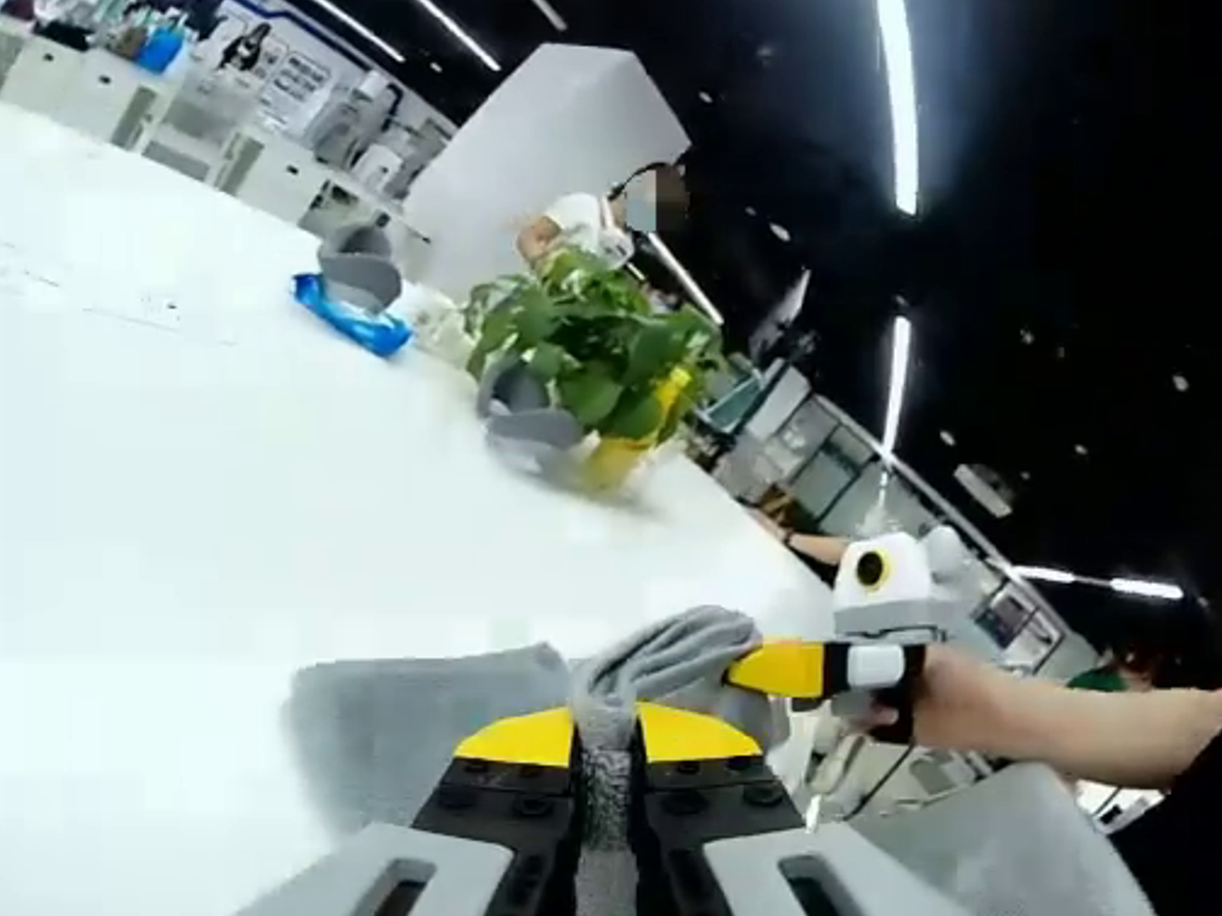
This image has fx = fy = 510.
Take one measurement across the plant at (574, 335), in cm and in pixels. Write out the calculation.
Real size ≈ 37.2 cm
Endpoints: (476, 289), (701, 394)
Size in the image = sqrt((701 - 476)^2 + (394 - 289)^2) = 248 px
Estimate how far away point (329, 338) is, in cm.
50.6
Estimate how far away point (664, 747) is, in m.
0.084
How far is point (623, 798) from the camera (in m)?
0.089
